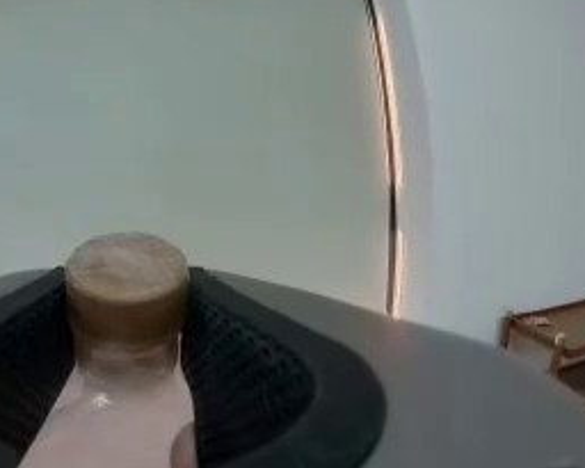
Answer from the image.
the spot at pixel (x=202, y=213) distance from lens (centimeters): 116.4
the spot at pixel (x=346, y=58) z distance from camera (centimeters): 118.0
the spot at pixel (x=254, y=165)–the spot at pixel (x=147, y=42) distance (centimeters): 59.7
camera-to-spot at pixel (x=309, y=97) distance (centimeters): 117.4
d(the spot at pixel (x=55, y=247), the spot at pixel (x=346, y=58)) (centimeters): 125.5
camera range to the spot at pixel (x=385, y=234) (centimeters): 129.2
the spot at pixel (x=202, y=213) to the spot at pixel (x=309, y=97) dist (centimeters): 53.9
